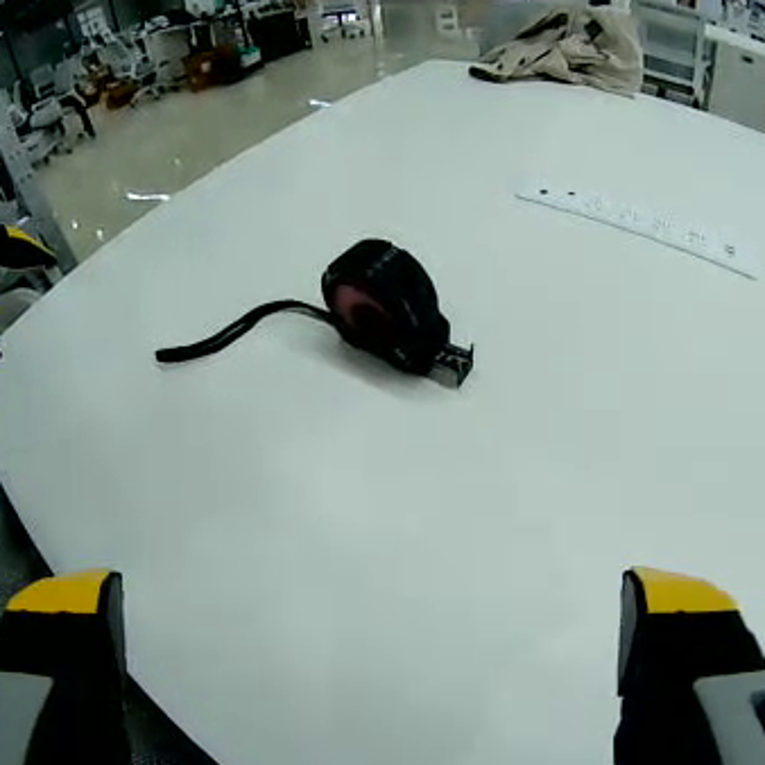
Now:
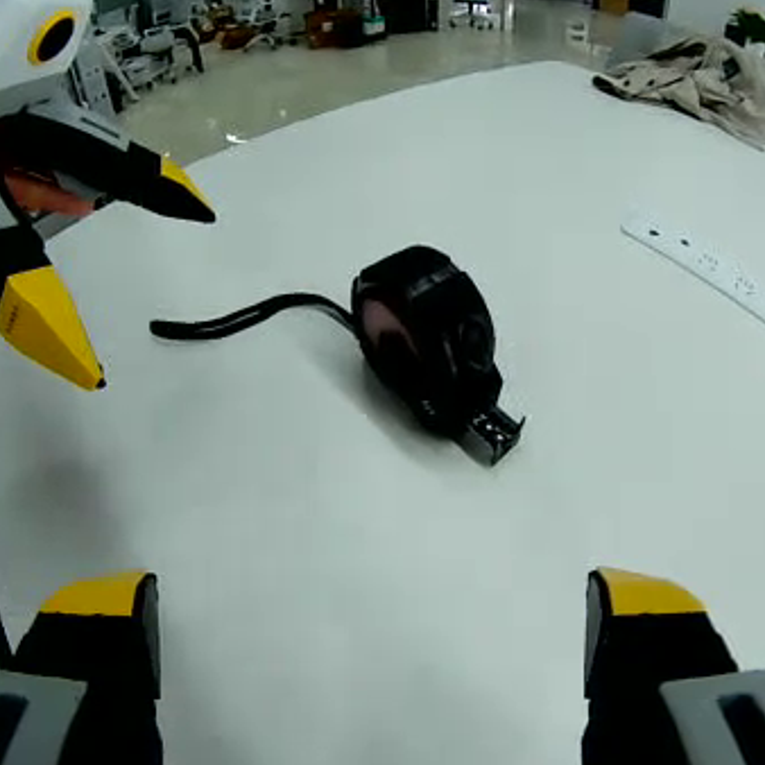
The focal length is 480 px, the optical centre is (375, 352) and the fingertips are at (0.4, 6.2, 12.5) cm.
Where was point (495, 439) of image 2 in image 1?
[457, 365]
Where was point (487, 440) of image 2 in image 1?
[451, 368]
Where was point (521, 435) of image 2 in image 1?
[474, 358]
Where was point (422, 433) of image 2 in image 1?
[399, 376]
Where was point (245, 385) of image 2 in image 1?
[249, 383]
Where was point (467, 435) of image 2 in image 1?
[434, 369]
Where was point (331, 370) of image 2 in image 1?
[316, 352]
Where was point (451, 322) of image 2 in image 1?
[405, 287]
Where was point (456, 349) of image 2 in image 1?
[413, 304]
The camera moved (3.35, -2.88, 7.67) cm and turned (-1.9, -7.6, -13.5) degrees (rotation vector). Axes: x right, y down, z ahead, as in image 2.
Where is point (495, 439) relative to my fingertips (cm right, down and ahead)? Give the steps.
In image 1: (457, 365)
Lens distortion: small
Without the rotation = (457, 365) rotated by (1.9, 7.6, 13.5) degrees = (520, 376)
Disparity in y = 376 - 439 = -63 px
Pixels from centre = 376 - 352 = 24 px
Depth = (focal length · move down - pixels from centre · move ahead) / disparity = (480 · (-2.88) - 24 · 7.67) / (-63) = (-1382.4 - 184.08) / (-63) = -1566.48 / (-63) = 24.9 cm
Right of the camera ≈ 6.5 cm
Down from the camera ≈ 4.7 cm
Offset = (right, down, depth) - fingertips = (6.5, 4.7, 24.9) - (0.4, 6.2, 12.5) = (6.1, -1.5, 12.4) cm
Is that point where the fingertips would close? no
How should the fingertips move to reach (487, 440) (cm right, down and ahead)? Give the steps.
In image 1: (451, 368)
Lens distortion: small
Without the rotation = (451, 368) rotated by (1.9, 7.6, 13.5) degrees = (513, 378)
Disparity in y = 378 - 440 = -62 px
Pixels from centre = 378 - 352 = 26 px
Depth = (focal length · move down - pixels from centre · move ahead) / disparity = (480 · (-2.88) - 26 · 7.67) / (-62) = (-1382.4 - 199.42) / (-62) = -1581.82 / (-62) = 25.5 cm
Right of the camera ≈ 6.2 cm
Down from the camera ≈ 4.8 cm
Offset = (right, down, depth) - fingertips = (6.2, 4.8, 25.5) - (0.4, 6.2, 12.5) = (5.8, -1.4, 13.0) cm
Is that point where the fingertips would close? no
